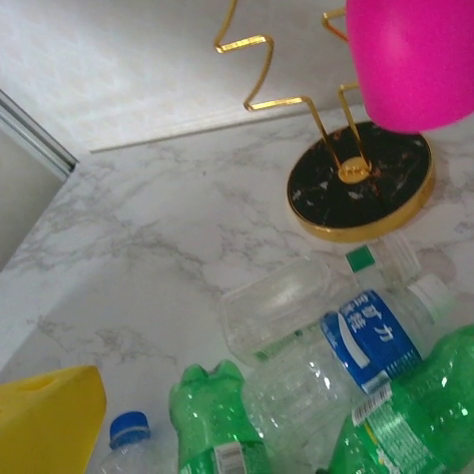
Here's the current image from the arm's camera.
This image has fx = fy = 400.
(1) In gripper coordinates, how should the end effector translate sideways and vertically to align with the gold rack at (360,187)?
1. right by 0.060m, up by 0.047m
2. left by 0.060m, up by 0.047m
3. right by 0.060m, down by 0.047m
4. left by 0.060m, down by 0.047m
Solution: 3
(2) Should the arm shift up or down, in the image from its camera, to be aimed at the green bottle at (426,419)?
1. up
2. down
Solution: 2
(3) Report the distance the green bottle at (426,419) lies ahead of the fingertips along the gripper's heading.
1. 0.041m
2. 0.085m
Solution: 2
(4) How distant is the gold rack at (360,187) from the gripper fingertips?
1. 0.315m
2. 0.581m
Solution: 1
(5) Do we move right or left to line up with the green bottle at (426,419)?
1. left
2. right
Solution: 2
